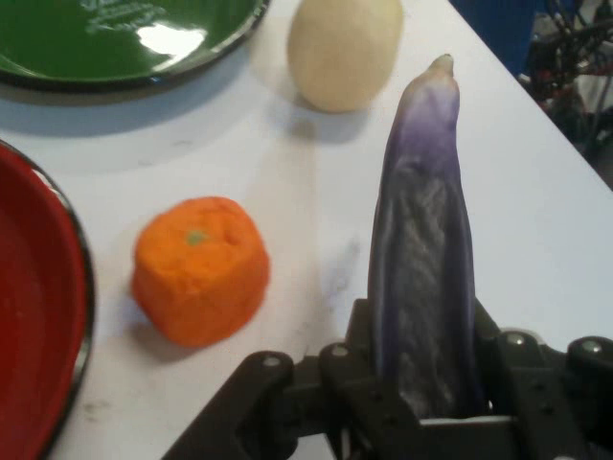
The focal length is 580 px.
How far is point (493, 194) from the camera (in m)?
0.35
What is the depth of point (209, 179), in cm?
32.9
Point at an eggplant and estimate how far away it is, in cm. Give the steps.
Pixel: (421, 279)
Opposite edges: (372, 243), (470, 234)
Size in the image = sqrt((470 - 372)^2 + (243 - 234)^2) = 98 px
Physical size: about 2.9 cm
Distance from the camera = focal length * physical size / size in the image = 580 * 2.9 / 98 = 17.2 cm
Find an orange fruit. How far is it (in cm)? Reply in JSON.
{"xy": [201, 268], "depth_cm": 24.3}
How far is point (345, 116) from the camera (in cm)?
37.1
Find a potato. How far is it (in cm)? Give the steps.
Pixel: (344, 48)
Opposite edges: (286, 56), (397, 56)
Size in the image = 397 - 286 = 111 px
Physical size: about 6.4 cm
Distance from the camera = focal length * physical size / size in the image = 580 * 6.4 / 111 = 33.4 cm
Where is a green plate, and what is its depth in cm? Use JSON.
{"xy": [125, 48], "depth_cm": 37.5}
